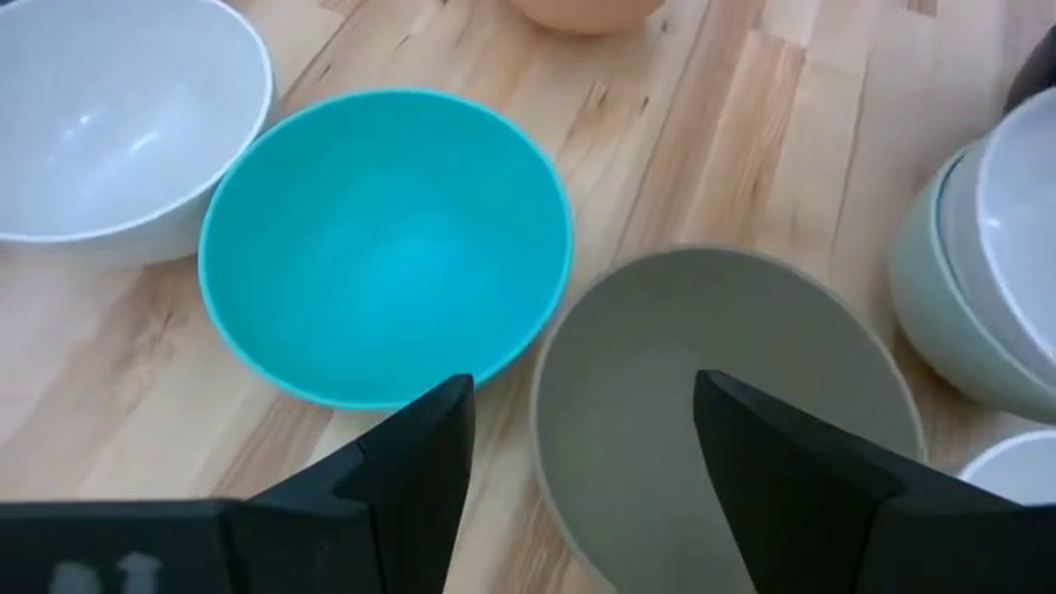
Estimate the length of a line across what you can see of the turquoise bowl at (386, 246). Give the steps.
Physical size ≈ 15.0 cm
Edge pixels: (205, 302), (563, 192)
Size in the image = √((563 - 205)² + (302 - 192)²) = 375 px
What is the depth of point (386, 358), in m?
0.256
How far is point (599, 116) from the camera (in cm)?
34.9
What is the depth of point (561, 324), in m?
0.211
